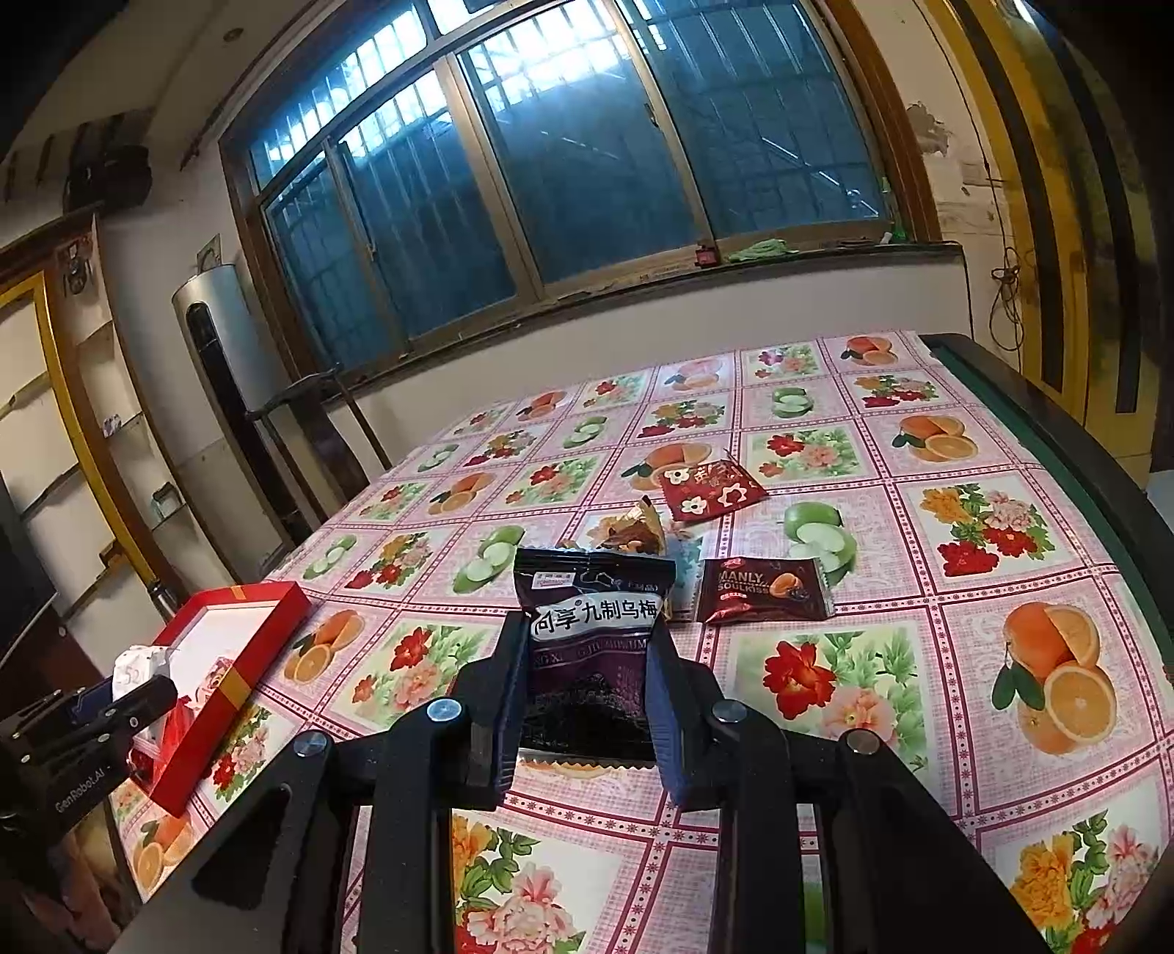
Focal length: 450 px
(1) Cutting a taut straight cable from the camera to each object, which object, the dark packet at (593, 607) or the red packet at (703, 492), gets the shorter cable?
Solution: The dark packet
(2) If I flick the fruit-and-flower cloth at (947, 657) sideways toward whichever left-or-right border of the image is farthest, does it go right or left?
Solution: Left
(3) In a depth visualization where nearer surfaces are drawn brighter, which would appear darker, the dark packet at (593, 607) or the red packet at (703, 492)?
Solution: The red packet
